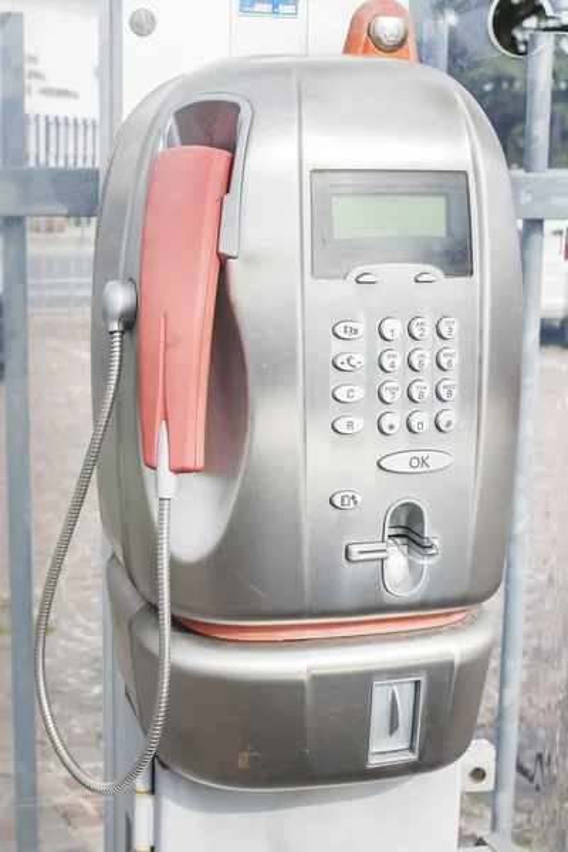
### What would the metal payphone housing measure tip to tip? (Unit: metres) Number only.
0.49

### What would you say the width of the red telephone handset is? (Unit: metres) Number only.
0.05

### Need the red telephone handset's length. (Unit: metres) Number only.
0.21

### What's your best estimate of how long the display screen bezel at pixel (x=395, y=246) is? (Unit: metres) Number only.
0.11

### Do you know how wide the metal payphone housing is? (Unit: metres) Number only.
0.28

